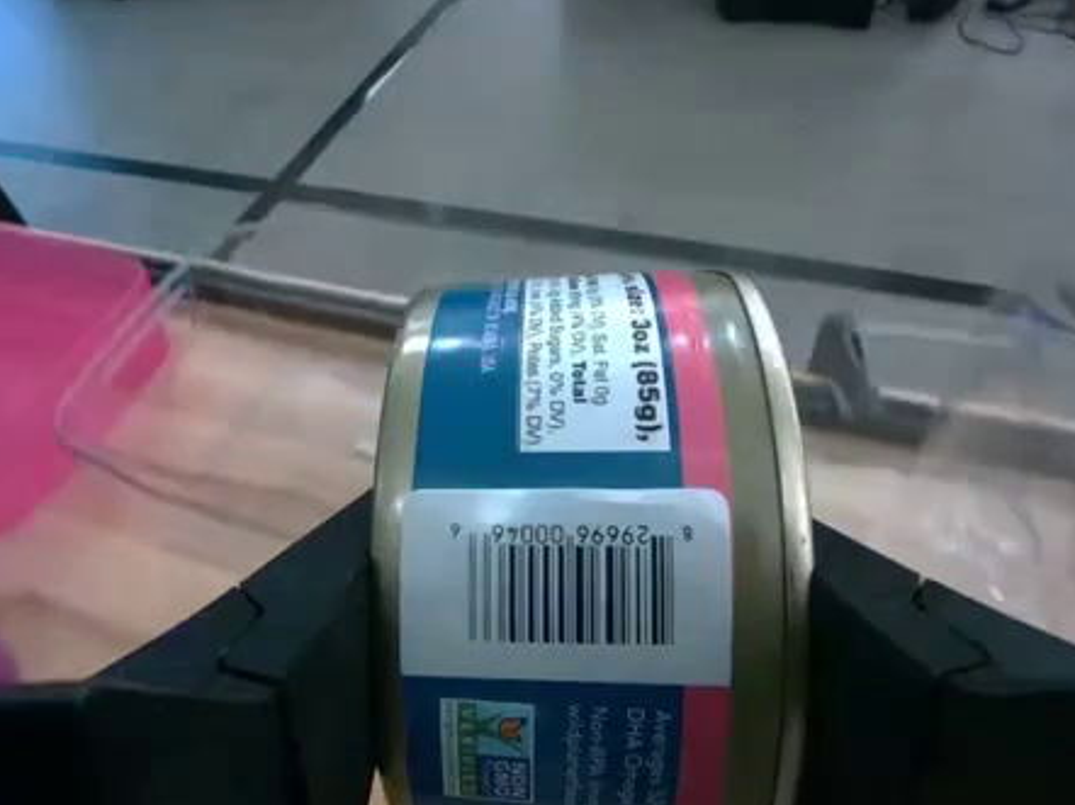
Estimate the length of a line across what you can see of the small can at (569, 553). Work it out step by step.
Real size ≈ 4.4 cm
Edges: (375, 553), (811, 553)
Size in pixels = 811 - 375 = 436 px
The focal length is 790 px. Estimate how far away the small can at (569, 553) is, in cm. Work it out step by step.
Depth = focal length × real size / size in pixels = 790 × 4.4 / 436 = 8.0 cm
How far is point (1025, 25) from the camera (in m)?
2.396
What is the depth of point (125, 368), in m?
0.514
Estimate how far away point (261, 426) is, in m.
0.503
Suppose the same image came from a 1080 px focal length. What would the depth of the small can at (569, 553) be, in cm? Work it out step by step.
Depth = focal length × real size / size in pixels = 1080 × 4.4 / 436 = 10.9 cm
